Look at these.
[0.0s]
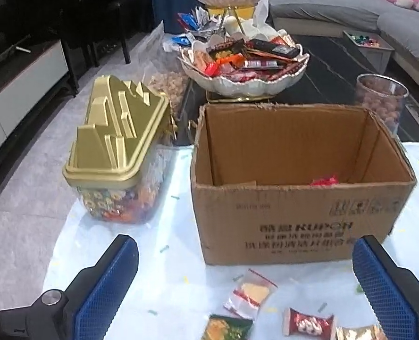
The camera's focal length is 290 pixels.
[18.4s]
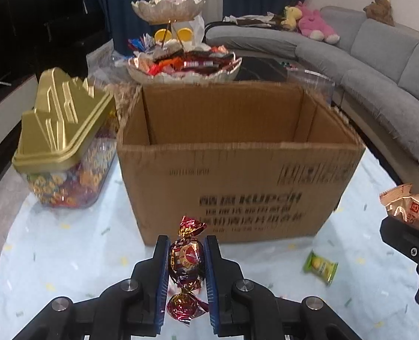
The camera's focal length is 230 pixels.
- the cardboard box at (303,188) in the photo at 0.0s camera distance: 25.2 cm
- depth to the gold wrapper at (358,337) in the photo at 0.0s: 26.4 cm
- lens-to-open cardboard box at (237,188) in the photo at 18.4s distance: 20.3 cm
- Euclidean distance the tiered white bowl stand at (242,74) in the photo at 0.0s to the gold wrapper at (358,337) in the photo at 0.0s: 48.9 cm
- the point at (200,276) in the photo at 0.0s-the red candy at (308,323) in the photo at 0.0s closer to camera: the red candy at (308,323) in the photo at 0.0s
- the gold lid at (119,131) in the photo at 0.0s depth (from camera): 38.5 cm
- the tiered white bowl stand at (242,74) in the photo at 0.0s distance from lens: 54.7 cm
